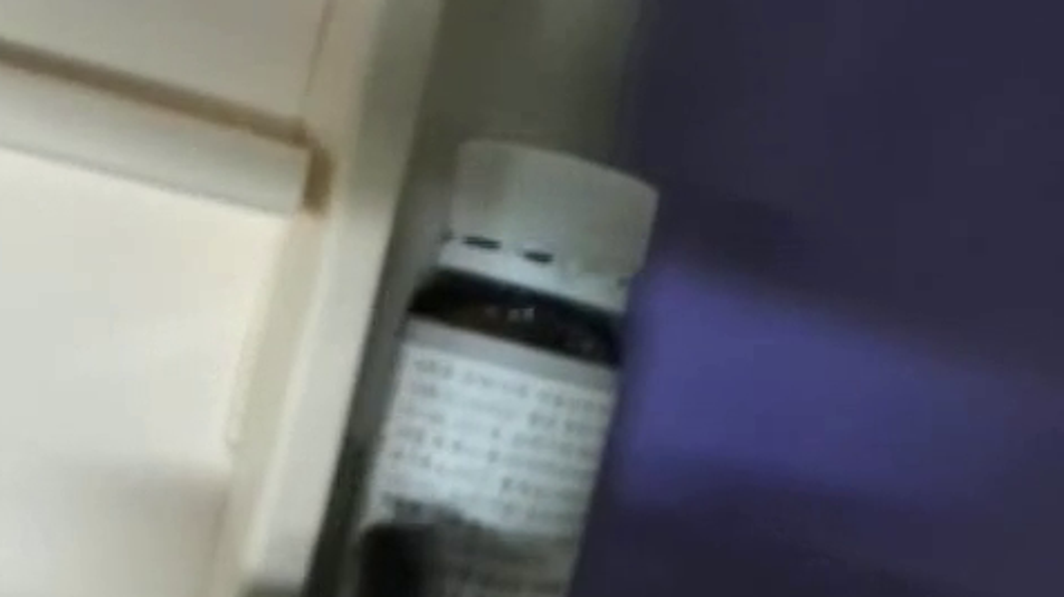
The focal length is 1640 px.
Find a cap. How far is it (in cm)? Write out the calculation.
Location: (548, 226)
Opposite edges: (452, 196), (644, 249)
Apparent span = √((644 - 452)² + (249 - 196)²) = 199 px
Actual span ≈ 2.1 cm
Distance = focal length × actual span / apparent span = 1640 × 2.1 / 199 = 17.3 cm
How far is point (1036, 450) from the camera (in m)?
0.21
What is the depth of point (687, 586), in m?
0.20
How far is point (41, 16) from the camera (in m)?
0.17
